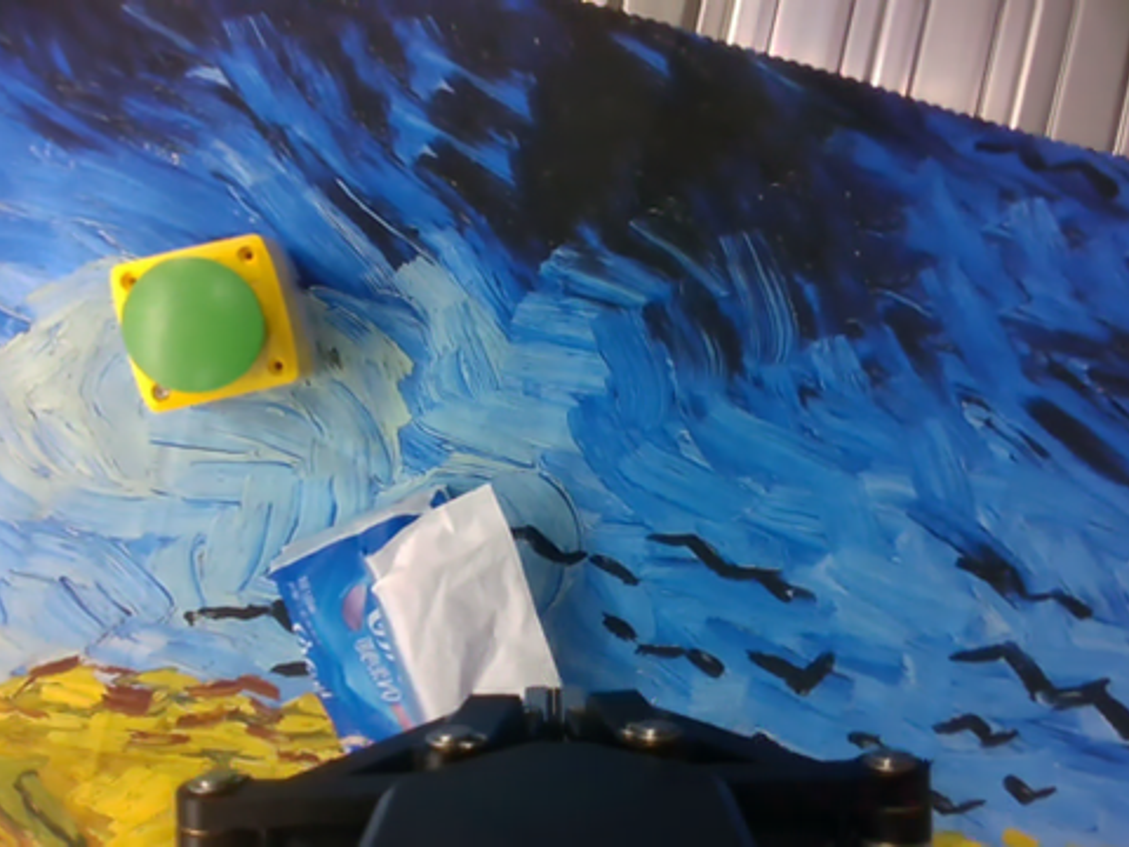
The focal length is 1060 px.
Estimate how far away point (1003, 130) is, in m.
0.564
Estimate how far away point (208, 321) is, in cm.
45.6
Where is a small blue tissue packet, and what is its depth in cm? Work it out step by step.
Position in the image: (403, 587)
Opposite edges: (307, 649), (524, 579)
Size in pixels = sqrt((524 - 307)^2 + (649 - 579)^2) = 228 px
Real size ≈ 11.1 cm
Distance from the camera = focal length * real size / size in pixels = 1060 * 11.1 / 228 = 51.6 cm
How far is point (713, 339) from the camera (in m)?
0.558
